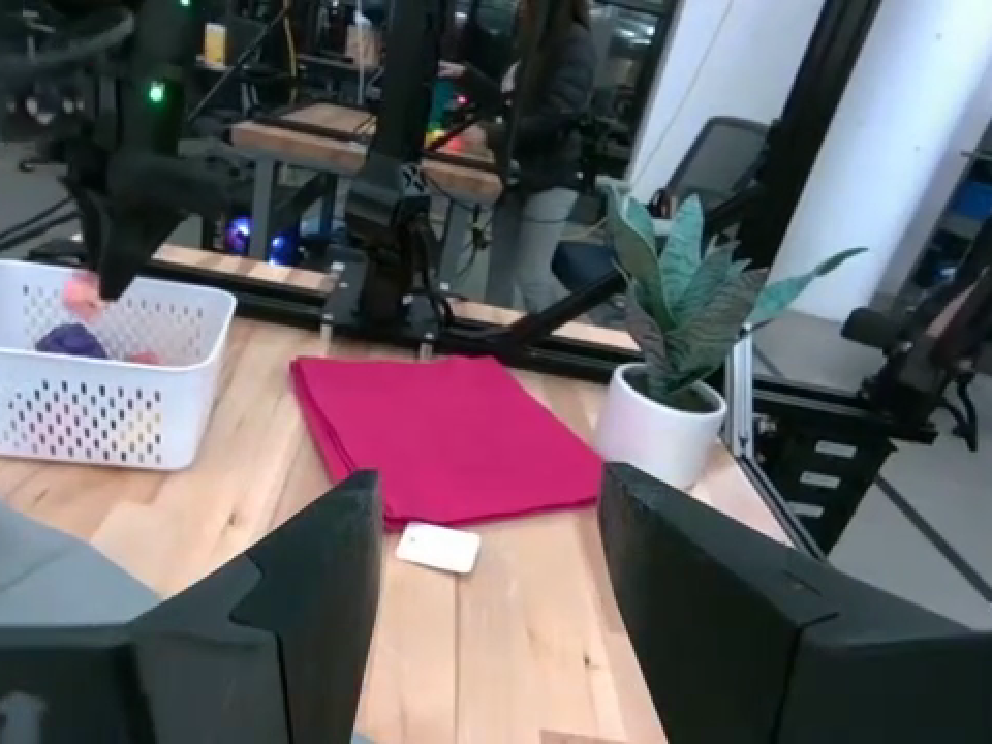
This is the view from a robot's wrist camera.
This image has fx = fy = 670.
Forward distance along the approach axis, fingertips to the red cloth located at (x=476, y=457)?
38.7 centimeters
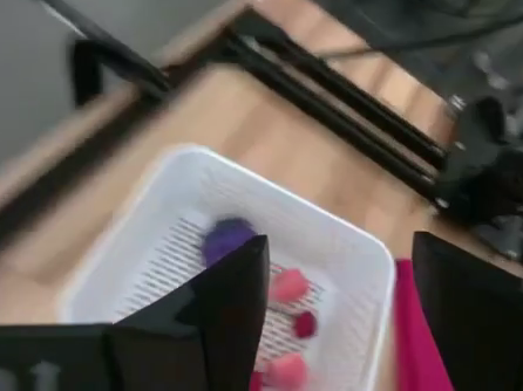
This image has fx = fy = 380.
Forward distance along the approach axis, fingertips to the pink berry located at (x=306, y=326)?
16.9 centimeters
